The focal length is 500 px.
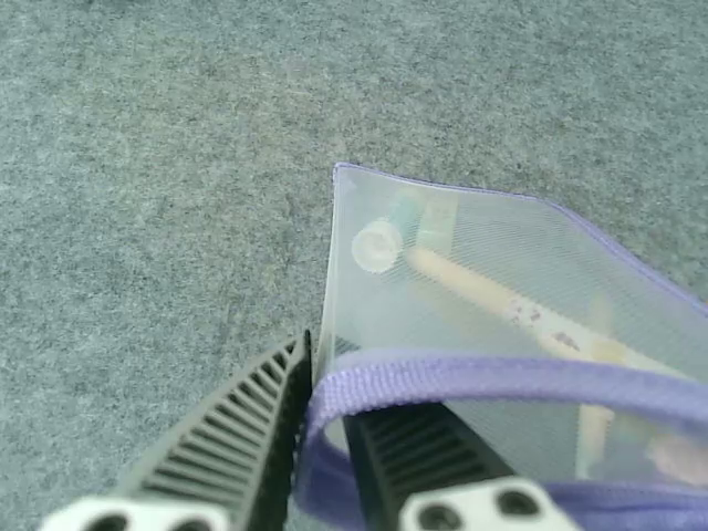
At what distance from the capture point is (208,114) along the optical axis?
0.30 m

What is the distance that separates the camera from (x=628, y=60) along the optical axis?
0.34 m

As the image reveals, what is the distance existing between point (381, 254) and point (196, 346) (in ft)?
0.35

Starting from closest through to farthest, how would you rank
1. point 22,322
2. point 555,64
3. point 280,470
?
1. point 280,470
2. point 22,322
3. point 555,64

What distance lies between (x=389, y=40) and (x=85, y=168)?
20.7cm

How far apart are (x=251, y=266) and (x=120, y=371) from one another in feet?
0.28

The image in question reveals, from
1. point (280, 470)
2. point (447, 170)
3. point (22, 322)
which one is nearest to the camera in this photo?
point (280, 470)

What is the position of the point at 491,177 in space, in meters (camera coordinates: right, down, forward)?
(0.085, -0.054, 0.303)

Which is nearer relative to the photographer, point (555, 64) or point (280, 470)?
point (280, 470)

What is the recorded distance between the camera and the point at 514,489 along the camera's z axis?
7.7 centimetres

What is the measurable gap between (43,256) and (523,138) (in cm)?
28.7

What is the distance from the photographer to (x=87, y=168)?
11.36 inches

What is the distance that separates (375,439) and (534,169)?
25.6cm

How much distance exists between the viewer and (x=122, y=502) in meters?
0.07

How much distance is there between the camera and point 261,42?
326mm

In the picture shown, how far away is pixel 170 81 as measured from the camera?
1.022 feet

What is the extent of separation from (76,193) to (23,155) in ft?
0.14

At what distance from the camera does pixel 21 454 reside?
0.24 meters

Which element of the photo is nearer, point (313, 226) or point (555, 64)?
point (313, 226)

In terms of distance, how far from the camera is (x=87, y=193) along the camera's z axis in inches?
11.16

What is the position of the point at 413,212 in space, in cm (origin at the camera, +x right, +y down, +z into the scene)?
(3.3, -2.8, 26.6)

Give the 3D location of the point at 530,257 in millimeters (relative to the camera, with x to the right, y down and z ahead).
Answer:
(94, -4, 264)

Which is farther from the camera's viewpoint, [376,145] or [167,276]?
[376,145]
